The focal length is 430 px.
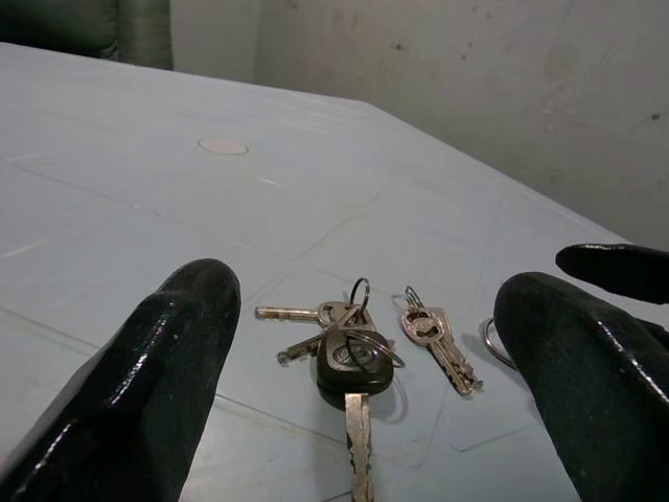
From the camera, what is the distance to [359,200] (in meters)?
0.388

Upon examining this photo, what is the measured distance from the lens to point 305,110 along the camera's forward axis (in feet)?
2.365

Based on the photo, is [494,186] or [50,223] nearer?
[50,223]

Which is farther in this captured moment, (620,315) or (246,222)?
(246,222)

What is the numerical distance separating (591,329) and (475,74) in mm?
865

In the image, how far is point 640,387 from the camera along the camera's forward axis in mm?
61

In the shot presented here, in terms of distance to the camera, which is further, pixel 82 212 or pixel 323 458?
pixel 82 212

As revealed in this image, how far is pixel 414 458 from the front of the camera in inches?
6.26

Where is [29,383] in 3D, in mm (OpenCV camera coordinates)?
(-113, 50, 150)

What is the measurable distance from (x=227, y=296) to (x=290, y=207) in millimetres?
249

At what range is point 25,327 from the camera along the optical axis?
0.172 m

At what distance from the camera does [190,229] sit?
0.891 feet

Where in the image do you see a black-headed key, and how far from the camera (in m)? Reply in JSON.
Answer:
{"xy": [349, 367], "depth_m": 0.182}

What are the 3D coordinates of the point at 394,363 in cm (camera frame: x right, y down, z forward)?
(2.6, 5.6, 20.2)

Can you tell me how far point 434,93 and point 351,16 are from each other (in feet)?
1.310

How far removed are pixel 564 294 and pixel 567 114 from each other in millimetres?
725

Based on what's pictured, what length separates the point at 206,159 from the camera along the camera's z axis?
0.392 meters

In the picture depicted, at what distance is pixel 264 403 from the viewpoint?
167 millimetres
